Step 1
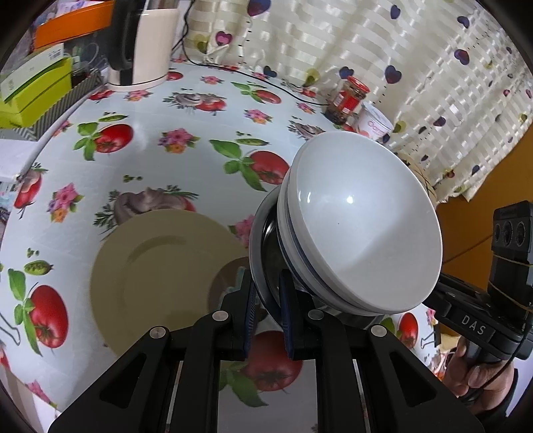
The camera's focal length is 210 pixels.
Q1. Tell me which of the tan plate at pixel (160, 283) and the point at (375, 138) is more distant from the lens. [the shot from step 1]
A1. The farther one is the point at (375, 138).

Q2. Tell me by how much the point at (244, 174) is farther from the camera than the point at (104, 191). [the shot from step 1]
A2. It's 8.5 cm farther away.

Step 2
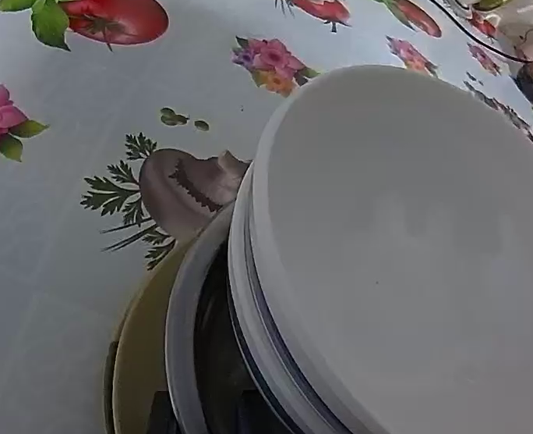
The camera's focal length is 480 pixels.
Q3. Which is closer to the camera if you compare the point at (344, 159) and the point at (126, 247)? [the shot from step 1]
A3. That would be the point at (344, 159).

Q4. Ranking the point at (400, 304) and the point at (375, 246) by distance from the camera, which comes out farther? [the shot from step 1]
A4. the point at (375, 246)

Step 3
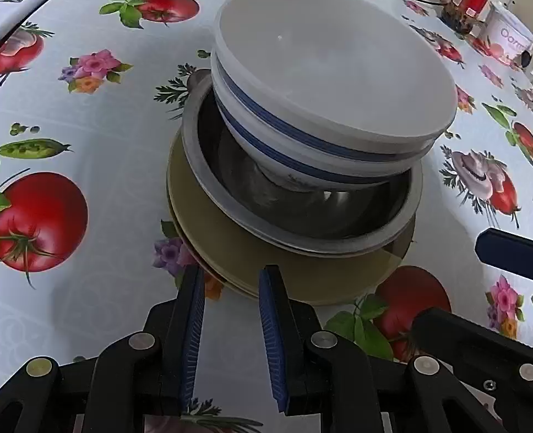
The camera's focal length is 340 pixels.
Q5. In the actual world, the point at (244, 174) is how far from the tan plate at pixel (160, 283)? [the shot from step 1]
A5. approx 17.8 cm

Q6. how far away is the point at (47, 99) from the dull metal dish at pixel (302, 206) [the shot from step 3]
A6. The distance is about 20.4 cm.

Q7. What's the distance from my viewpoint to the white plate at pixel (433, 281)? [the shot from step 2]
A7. About 11.2 cm from the camera.

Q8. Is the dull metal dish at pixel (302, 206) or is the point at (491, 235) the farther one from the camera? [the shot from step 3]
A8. The dull metal dish at pixel (302, 206), it's more distant.

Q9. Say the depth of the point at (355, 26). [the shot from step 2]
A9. 38.9 cm or so.

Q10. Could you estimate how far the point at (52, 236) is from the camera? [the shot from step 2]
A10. Roughly 17.8 cm from the viewpoint.

